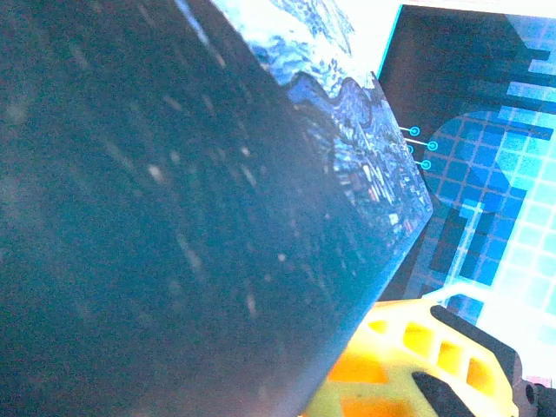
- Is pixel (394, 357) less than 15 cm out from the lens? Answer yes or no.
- Yes.
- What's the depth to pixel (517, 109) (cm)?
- Estimated at 57.8 cm.
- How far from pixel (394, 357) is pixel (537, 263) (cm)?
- Around 64.5 cm.
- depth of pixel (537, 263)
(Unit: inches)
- Depth: 22.0 in.
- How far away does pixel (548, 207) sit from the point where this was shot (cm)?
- 55.6 cm, roughly.
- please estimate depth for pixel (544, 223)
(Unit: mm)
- 558 mm or so.
